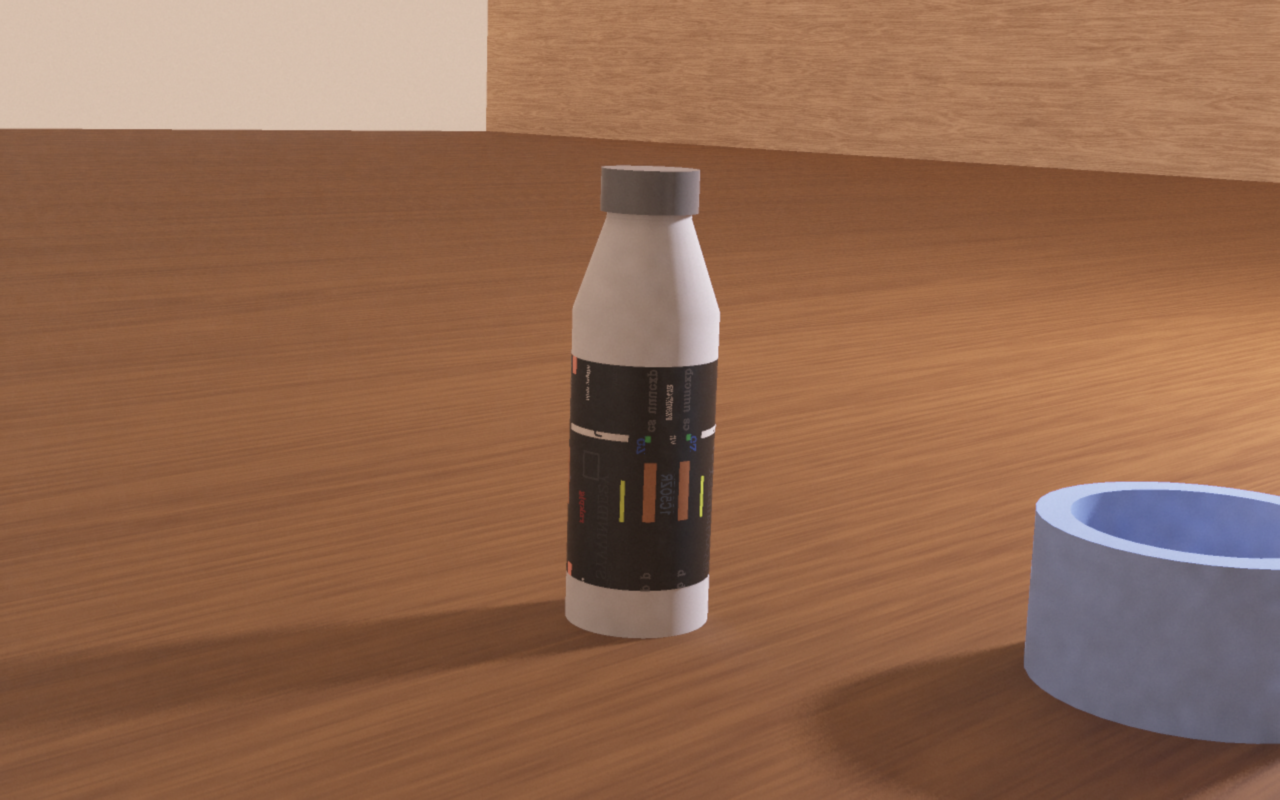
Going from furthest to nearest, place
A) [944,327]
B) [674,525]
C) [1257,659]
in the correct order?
[944,327] → [674,525] → [1257,659]

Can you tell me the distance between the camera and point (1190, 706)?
0.435m

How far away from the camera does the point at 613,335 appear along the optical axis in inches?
19.14

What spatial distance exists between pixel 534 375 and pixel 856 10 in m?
3.722

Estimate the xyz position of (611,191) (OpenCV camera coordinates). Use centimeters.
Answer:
(-0.9, -6.2, 48.9)

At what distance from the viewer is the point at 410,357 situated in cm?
99.5

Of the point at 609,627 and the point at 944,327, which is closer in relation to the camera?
the point at 609,627

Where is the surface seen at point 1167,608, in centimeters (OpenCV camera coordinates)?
(14.0, 5.5, 43.4)

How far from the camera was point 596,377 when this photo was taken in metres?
0.492

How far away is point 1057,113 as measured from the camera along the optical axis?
4.059 metres

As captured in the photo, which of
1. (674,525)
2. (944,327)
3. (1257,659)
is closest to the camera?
(1257,659)

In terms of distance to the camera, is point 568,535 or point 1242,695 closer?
point 1242,695

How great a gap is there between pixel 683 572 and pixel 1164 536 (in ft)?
0.496

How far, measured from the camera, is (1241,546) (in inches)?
19.88

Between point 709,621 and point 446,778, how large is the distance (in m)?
0.143

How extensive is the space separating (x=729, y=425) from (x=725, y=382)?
0.123 meters

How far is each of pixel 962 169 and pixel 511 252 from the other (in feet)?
7.885

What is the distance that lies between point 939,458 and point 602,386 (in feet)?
1.031

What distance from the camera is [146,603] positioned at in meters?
0.520

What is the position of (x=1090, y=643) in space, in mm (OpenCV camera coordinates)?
(124, 67, 450)

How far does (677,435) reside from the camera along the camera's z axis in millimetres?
492

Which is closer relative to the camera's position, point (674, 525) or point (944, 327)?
point (674, 525)

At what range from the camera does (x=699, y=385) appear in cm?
49.4
